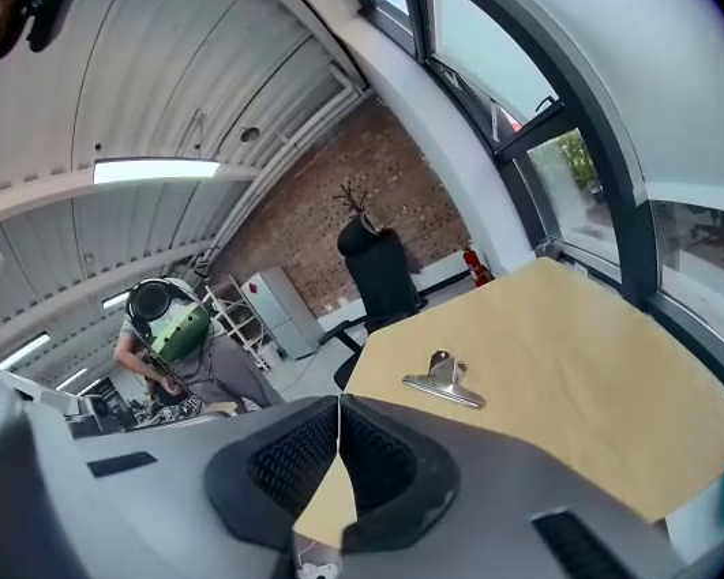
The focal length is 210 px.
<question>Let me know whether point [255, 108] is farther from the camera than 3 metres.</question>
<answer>no</answer>
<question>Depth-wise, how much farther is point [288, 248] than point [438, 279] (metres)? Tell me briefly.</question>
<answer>0.41 metres more distance.</answer>
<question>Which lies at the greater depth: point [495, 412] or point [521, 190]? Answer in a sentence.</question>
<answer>The more distant is point [521, 190].</answer>
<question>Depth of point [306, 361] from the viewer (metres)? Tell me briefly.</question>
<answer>Maybe 3.02 metres.</answer>
